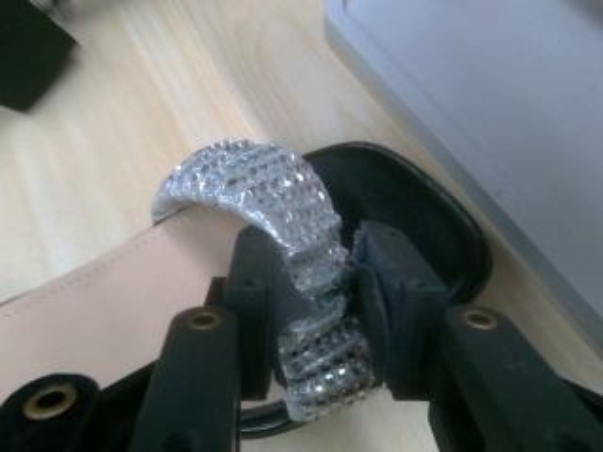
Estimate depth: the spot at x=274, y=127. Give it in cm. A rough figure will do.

It's about 19 cm away.

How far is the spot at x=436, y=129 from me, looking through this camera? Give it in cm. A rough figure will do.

17 cm.

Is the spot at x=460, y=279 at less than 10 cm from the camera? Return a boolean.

false

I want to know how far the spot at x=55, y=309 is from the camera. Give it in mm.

I'd say 157 mm.

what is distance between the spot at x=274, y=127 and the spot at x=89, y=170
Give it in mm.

About 92 mm, straight-line.

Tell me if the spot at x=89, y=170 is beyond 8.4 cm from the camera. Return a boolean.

true

